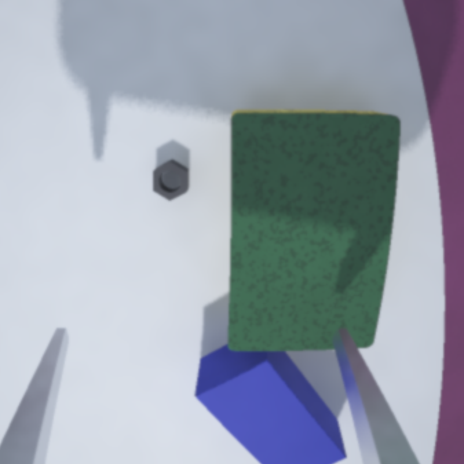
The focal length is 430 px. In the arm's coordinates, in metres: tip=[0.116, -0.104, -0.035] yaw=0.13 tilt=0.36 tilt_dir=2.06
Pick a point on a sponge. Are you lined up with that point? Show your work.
Sponge: pixel (309, 226)
Going straight down, the gripper lands at: (211, 281)
Gap right in the image ≈ 0.032 m
Gap up in the image ≈ 0.033 m
Image right, in the arm's axes = (cos(yaw), sin(yaw)) = (cos(0.13), sin(0.13)) = (0.992, 0.130)
Image up, in the arm's axes = (-sin(yaw), cos(yaw)) = (-0.130, 0.992)
Move = gap right * image right + gap up * image up = 0.032 * (0.992, 0.130) + 0.033 * (-0.130, 0.992) = (0.027, 0.037) m
Target = tip + move = (0.116, -0.104) + (0.027, 0.037) = (0.143, -0.067) m
Distance to move = sqrt(0.027^2 + 0.037^2) = 0.046 m
Lined up (within 0.02 m)? 0.046 >= 0.02, so no
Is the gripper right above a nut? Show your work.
Nut: pixel (165, 190)
Going straight down, the gripper lands at: (211, 281)
Gap right in the image ≈ -0.018 m
Gap up in the image ≈ 0.039 m
Image right, in the arm's axes = (cos(yaw), sin(yaw)) = (cos(0.13), sin(0.13)) = (0.992, 0.130)
Image up, in the arm's axes = (-sin(yaw), cos(yaw)) = (-0.130, 0.992)
Move = gap right * image right + gap up * image up = -0.018 * (0.992, 0.130) + 0.039 * (-0.130, 0.992) = (-0.023, 0.036) m
Target = tip + move = (0.116, -0.104) + (-0.023, 0.036) = (0.093, -0.068) m
Distance to move = sqrt((-0.023)^2 + 0.036^2) = 0.043 m
Lined up (within 0.02 m)? 0.043 >= 0.02, so no
